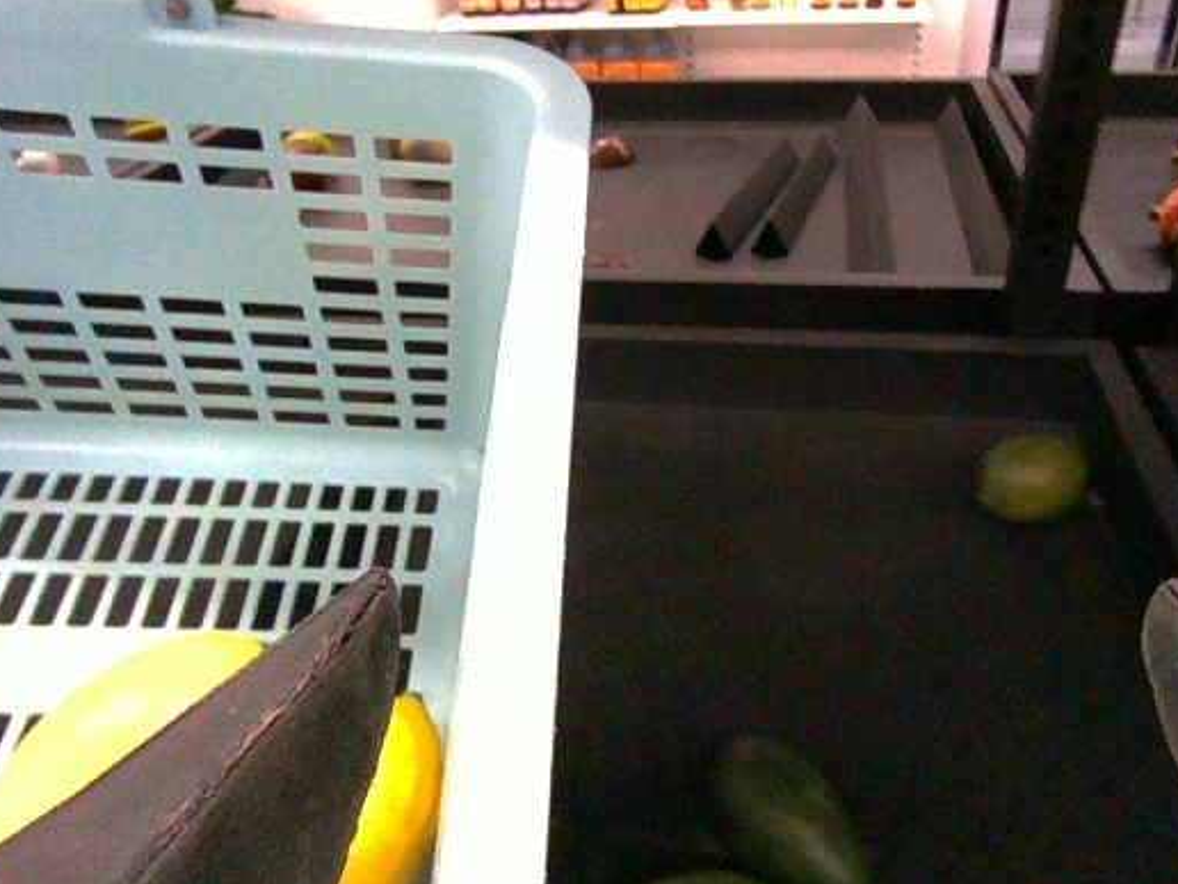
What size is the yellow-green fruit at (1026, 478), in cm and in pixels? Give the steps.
Physical span: about 8.4 cm
Endpoints: (978, 478), (1087, 478)
Span in pixels = 1087 - 978 = 109 px
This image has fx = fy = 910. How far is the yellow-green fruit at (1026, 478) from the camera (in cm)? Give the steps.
Depth = focal length * physical span / span in pixels = 910 * 8.4 / 109 = 70.1 cm
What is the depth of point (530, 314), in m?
0.22
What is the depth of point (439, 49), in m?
0.28
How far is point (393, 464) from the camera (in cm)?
39.5
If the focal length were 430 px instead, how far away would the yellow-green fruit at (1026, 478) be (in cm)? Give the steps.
Depth = focal length * physical span / span in pixels = 430 * 8.4 / 109 = 33.1 cm
